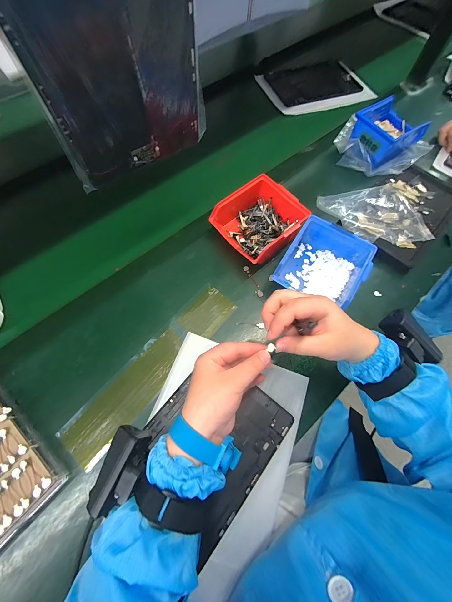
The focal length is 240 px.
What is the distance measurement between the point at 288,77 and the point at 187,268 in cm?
68.4

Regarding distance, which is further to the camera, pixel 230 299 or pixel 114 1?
pixel 230 299

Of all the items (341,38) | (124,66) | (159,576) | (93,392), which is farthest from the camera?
(341,38)

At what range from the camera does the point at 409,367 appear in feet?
0.896

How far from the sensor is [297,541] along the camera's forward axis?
23.6cm

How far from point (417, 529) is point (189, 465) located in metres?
0.207

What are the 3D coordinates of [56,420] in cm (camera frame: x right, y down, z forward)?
(-23.0, 16.2, 33.1)

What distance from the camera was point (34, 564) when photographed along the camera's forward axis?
283mm

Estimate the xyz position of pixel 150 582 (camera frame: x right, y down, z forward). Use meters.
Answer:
(-0.055, 0.204, 0.177)

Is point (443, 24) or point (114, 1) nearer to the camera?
point (114, 1)

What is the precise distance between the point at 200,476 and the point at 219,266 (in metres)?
0.316

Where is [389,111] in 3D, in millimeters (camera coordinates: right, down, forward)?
(366, -424, 546)

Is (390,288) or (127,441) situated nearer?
(127,441)

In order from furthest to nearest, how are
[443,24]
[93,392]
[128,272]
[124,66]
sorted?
1. [443,24]
2. [128,272]
3. [93,392]
4. [124,66]

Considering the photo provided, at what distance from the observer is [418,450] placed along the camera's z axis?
0.883ft

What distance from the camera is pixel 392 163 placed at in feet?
1.705

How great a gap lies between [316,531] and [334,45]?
4.338 feet

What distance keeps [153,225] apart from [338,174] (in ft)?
1.412

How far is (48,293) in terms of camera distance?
427mm

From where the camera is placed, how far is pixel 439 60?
670mm

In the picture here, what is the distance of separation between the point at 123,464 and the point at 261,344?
0.566 ft

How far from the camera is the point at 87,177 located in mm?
284

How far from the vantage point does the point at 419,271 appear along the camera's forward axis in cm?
44.5
